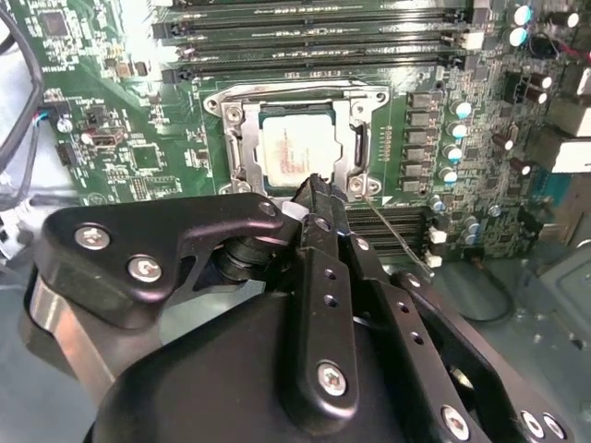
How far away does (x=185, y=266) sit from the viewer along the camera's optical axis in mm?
92

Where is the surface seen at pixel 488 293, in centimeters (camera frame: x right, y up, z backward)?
(12.6, -4.7, -23.5)

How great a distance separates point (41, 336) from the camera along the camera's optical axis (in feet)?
0.243

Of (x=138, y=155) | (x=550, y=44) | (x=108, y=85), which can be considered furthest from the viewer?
(x=138, y=155)

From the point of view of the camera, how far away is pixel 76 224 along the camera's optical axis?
0.229ft

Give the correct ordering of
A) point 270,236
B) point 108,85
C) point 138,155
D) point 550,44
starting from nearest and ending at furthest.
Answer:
point 270,236, point 550,44, point 108,85, point 138,155

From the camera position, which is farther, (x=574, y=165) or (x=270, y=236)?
(x=574, y=165)

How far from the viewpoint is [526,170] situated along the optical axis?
0.214 metres

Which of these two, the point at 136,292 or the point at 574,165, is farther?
the point at 574,165

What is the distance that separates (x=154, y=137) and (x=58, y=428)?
6.19 inches

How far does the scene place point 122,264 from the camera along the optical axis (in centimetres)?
6.7

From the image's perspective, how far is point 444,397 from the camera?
69mm

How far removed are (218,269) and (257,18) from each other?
135mm

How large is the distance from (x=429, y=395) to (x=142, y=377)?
50mm

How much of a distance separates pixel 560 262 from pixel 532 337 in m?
0.045

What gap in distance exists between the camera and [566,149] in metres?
0.189

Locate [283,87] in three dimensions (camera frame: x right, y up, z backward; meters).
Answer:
(-0.006, 0.072, -0.198)

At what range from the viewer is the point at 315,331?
2.78 inches

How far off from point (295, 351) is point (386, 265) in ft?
0.682

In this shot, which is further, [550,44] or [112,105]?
[112,105]

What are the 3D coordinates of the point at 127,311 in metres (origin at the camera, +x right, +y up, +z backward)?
(-0.030, -0.016, -0.065)

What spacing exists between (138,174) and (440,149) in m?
0.185

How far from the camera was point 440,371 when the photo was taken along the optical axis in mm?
76
